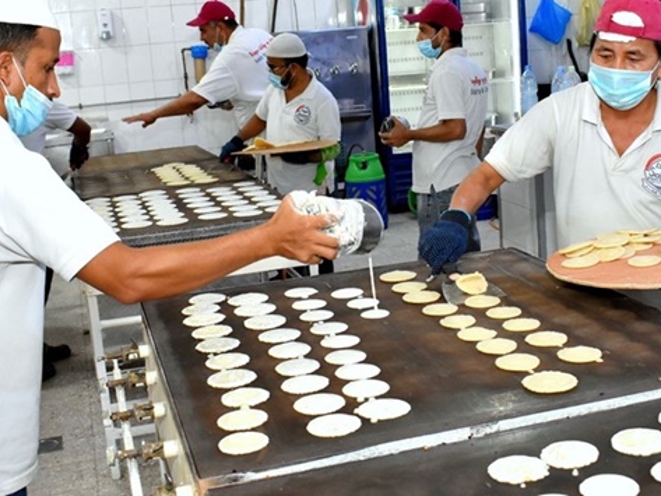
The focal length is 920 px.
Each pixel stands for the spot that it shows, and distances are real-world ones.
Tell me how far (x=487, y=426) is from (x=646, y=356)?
433mm

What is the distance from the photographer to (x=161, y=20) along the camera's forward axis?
7167mm

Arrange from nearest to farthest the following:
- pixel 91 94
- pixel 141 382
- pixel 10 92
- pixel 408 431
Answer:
pixel 408 431 < pixel 10 92 < pixel 141 382 < pixel 91 94

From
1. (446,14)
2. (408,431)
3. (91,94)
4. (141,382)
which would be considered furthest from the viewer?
(91,94)

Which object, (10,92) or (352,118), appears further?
(352,118)

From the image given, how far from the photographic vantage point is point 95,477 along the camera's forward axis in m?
3.31

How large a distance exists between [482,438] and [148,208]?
260 cm

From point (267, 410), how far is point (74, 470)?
195cm

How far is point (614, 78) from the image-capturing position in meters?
2.43

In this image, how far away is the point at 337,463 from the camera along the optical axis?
143 cm

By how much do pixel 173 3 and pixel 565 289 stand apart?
5.60 metres

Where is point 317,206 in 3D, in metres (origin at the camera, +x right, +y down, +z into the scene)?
(-0.03, -0.08, 1.82)

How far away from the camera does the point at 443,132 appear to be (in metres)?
4.51

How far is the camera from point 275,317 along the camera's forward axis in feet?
7.24

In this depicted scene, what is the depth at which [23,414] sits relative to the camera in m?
1.83

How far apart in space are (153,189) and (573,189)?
238 cm

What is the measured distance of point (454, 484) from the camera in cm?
134

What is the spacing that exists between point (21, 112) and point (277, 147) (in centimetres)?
285

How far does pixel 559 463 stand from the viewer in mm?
1382

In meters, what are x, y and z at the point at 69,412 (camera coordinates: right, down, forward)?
(-1.12, 0.71, 3.92)

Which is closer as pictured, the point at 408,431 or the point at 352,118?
the point at 408,431

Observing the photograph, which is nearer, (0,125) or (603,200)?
(0,125)

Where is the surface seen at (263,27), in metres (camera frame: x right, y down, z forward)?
(-0.54, -1.78, 7.39)
